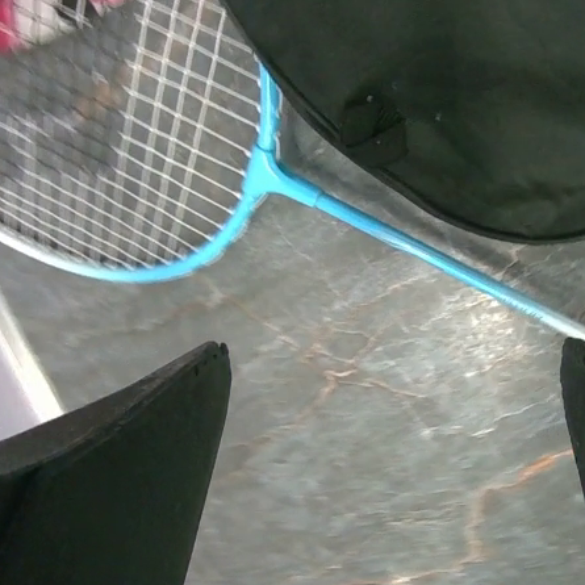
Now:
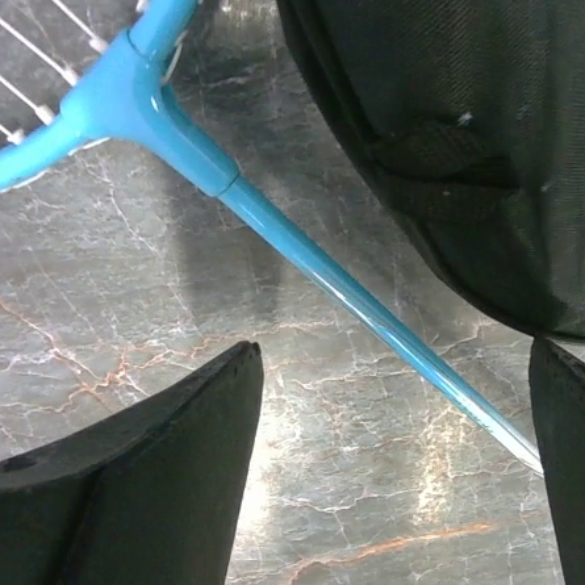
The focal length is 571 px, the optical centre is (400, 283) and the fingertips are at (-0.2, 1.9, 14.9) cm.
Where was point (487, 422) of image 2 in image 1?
[562, 328]
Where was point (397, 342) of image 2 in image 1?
[465, 278]
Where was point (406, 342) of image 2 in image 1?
[472, 276]
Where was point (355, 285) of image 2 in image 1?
[421, 244]
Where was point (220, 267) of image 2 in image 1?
[345, 259]
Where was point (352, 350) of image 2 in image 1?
[440, 293]
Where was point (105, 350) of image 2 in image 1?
[304, 331]
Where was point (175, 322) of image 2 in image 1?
[333, 302]
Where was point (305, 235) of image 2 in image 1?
[381, 222]
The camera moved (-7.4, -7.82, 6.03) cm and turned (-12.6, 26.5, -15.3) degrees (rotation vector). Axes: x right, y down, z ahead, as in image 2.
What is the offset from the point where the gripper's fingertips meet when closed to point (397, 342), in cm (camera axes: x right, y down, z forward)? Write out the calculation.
Same point in image 1: (465, 278)
Lens distortion: small
With the camera's turn undone = (465, 278) rotated by (12.6, -26.5, 15.3) degrees = (210, 127)
Parallax in y = 127 - 342 = -215 px
Pixels from centre = 127 - 283 = -156 px
Depth = (focal length × move down - pixels from centre × move ahead) / parallax = (571 × (-7.82) - (-156) × 6.03) / (-215) = (-4465.22 - (-940.68)) / (-215) = -3524.54 / (-215) = 16.4 cm
Right of the camera = (x - centre x) × depth / focal length = (397 - 400) × 16.4 / 571 = -0.1 cm
Down from the camera = (y - centre y) × depth / focal length = (342 - 283) × 16.4 / 571 = 1.7 cm
From the fingertips = (right, down, depth) - fingertips = (-0.1, 1.7, 16.4) - (-0.2, 1.9, 14.9) = (0.1, -0.2, 1.5) cm
Between the fingers? maybe
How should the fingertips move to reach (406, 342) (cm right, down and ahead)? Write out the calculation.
Same point in image 1: (472, 276)
Lens distortion: small
With the camera's turn undone = (472, 276) rotated by (12.6, -26.5, 15.3) degrees = (218, 127)
Parallax in y = 127 - 342 = -215 px
Pixels from centre = 127 - 283 = -156 px
Depth = (focal length × move down - pixels from centre × move ahead) / parallax = (571 × (-7.82) - (-156) × 6.03) / (-215) = (-4465.22 - (-940.68)) / (-215) = -3524.54 / (-215) = 16.4 cm
Right of the camera = (x - centre x) × depth / focal length = (406 - 400) × 16.4 / 571 = 0.2 cm
Down from the camera = (y - centre y) × depth / focal length = (342 - 283) × 16.4 / 571 = 1.7 cm
From the fingertips = (right, down, depth) - fingertips = (0.2, 1.7, 16.4) - (-0.2, 1.9, 14.9) = (0.4, -0.2, 1.5) cm
Between the fingers? maybe
